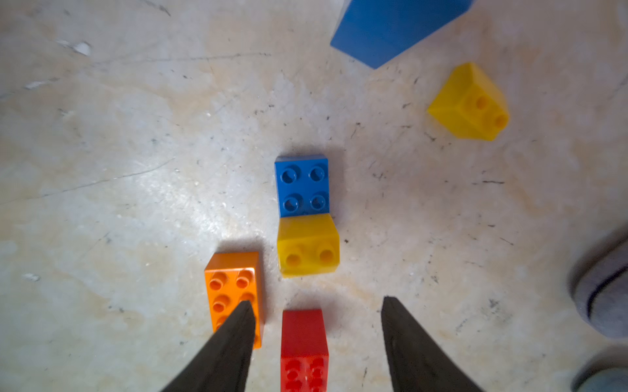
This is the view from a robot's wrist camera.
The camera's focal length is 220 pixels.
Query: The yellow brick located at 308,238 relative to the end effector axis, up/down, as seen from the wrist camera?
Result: Up 1.9 cm.
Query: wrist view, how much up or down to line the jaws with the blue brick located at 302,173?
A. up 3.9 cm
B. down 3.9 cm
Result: A
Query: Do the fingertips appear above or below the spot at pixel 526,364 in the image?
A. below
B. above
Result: B
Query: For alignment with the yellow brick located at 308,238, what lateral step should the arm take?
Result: Left 0.5 cm.
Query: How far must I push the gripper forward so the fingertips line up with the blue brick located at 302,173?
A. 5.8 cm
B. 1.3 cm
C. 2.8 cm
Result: A
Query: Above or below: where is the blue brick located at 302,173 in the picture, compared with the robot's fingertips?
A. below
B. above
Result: B
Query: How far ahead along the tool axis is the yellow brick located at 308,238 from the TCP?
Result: 2.7 cm.
